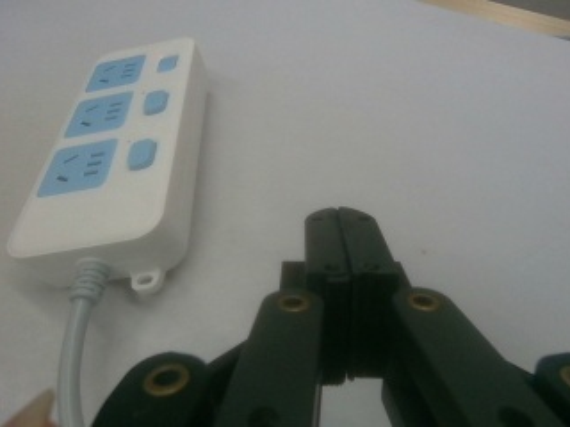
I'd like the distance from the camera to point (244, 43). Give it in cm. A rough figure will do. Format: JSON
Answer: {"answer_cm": 33}
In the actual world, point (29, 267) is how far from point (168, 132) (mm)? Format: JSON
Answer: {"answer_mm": 85}
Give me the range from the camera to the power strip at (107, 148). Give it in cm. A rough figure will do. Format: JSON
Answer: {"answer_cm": 20}
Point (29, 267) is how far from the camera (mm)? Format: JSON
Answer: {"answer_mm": 169}
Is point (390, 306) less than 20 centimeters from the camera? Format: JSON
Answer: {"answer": true}
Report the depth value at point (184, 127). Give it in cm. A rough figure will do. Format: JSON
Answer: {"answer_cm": 21}
